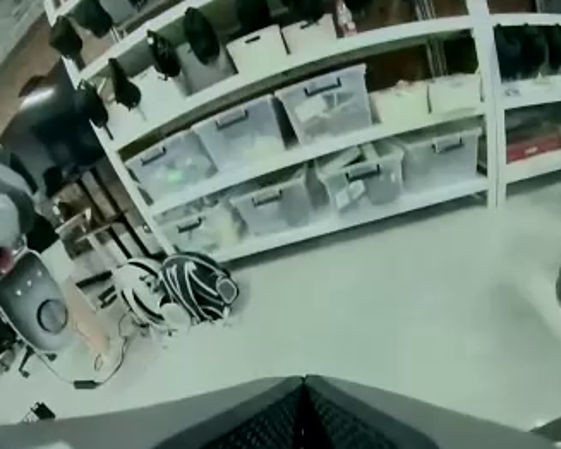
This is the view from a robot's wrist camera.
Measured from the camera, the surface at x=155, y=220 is 1.48m away.
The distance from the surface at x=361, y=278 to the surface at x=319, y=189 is 0.55m.
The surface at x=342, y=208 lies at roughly 1.32m from the camera.
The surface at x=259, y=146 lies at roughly 1.30m from the camera.
